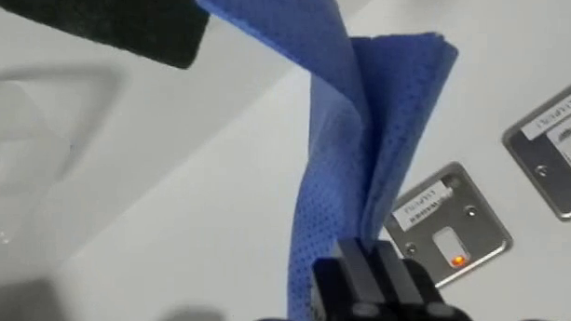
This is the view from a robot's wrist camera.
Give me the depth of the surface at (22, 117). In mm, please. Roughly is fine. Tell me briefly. Somewhere near 459 millimetres.
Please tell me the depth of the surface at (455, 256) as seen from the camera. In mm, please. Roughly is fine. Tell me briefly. Around 603 millimetres.
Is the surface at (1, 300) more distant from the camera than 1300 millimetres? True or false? False.
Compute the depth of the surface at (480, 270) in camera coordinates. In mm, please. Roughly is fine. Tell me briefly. It's roughly 597 millimetres from the lens.
